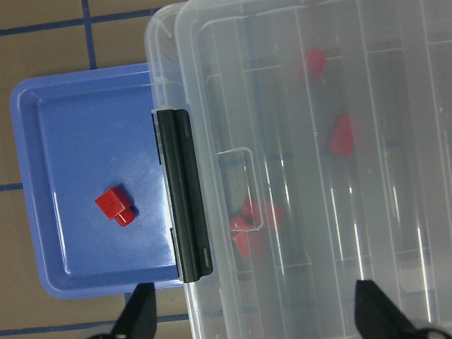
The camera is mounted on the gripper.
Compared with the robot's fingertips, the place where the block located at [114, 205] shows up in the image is higher.
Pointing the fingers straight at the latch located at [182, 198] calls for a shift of 5.9 cm to the left and 1.1 cm up.
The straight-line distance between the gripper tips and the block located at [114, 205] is 36.3 cm.
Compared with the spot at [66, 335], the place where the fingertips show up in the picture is higher.
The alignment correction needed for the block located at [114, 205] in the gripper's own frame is 18.0 cm to the left and 2.8 cm down.
